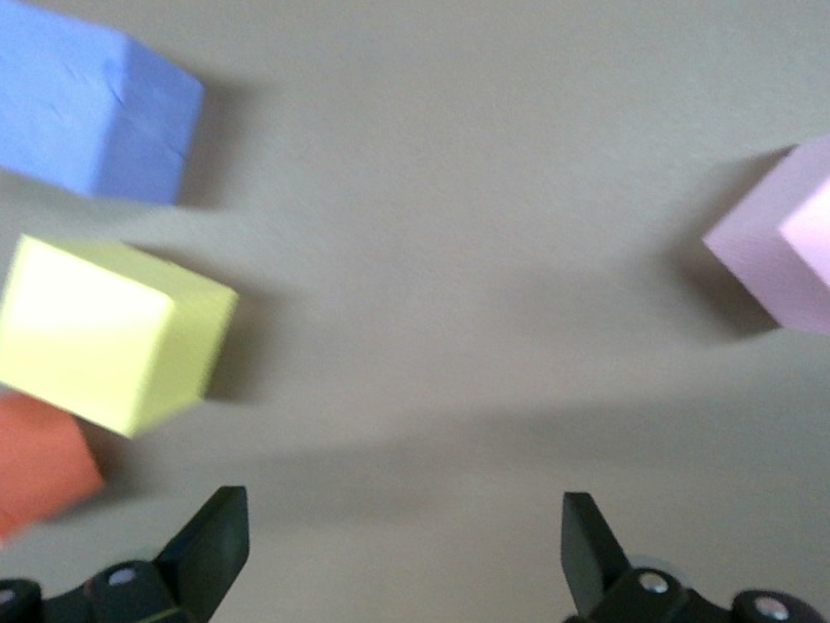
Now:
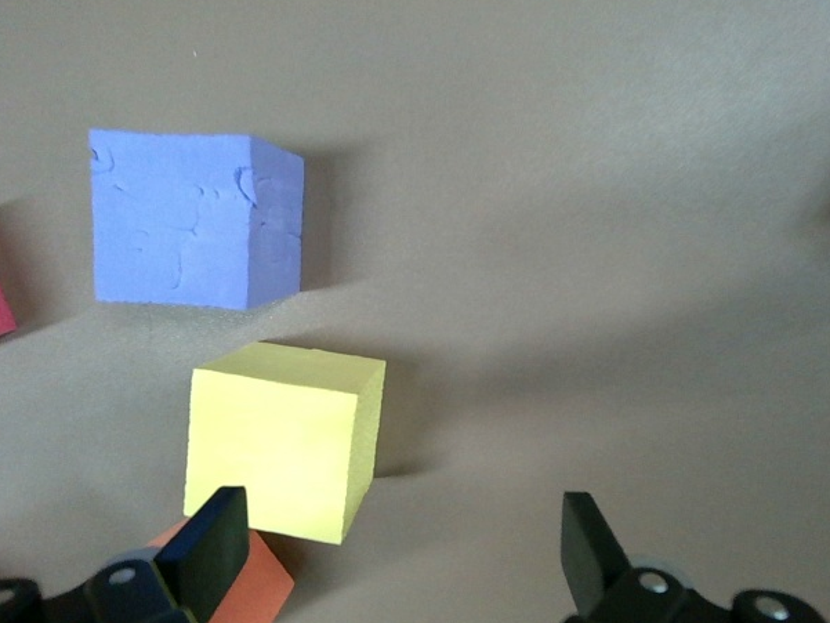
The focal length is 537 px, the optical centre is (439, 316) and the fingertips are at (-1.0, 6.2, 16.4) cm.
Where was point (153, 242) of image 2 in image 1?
[13, 107]
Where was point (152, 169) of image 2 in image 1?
[28, 39]
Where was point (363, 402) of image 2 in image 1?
[186, 312]
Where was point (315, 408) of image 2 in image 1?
[129, 300]
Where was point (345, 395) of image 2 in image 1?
[160, 295]
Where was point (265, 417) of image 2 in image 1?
[79, 295]
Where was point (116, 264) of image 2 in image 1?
out of view
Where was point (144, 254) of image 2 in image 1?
[1, 116]
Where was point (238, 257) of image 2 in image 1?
[89, 143]
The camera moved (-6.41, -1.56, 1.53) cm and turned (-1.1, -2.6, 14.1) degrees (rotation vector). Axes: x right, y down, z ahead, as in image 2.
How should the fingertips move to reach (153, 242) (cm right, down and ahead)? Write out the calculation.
In image 1: (13, 107)
Lens distortion: small
Corrected for the turn = (13, 107) rotated by (1.1, 2.6, -14.1) degrees = (11, 207)
Parallax in x = 11 - 153 = -142 px
Pixels from centre = 11 - 439 = -428 px
Depth = (focal length * move right - pixels from centre * move ahead) / parallax = (537 * (-6.41) - (-428) * 1.53) / (-142) = (-3442.17 - (-654.84)) / (-142) = -2787.33 / (-142) = 19.6 cm
Right of the camera = (x - centre x) * depth / focal length = (153 - 439) * 19.6 / 537 = -10.4 cm
Down from the camera = (y - centre y) * depth / focal length = (242 - 316) * 19.6 / 537 = -2.7 cm
Offset = (right, down, depth) - fingertips = (-10.4, -2.7, 19.6) - (-1.0, 6.2, 16.4) = (-9.4, -8.9, 3.2) cm
Between the fingers? no
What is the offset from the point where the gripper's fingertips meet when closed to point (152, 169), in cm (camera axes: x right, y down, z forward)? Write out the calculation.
In image 1: (28, 39)
Lens distortion: small
Corrected for the turn = (28, 39) rotated by (1.1, 2.6, -14.1) degrees = (8, 139)
Parallax in x = 8 - 152 = -144 px
Pixels from centre = 8 - 439 = -431 px
Depth = (focal length * move right - pixels from centre * move ahead) / parallax = (537 * (-6.41) - (-431) * 1.53) / (-144) = (-3442.17 - (-659.43)) / (-144) = -2782.74 / (-144) = 19.3 cm
Right of the camera = (x - centre x) * depth / focal length = (152 - 439) * 19.3 / 537 = -10.3 cm
Down from the camera = (y - centre y) * depth / focal length = (169 - 316) * 19.3 / 537 = -5.3 cm
Offset = (right, down, depth) - fingertips = (-10.3, -5.3, 19.3) - (-1.0, 6.2, 16.4) = (-9.3, -11.5, 2.9) cm
Between the fingers? no
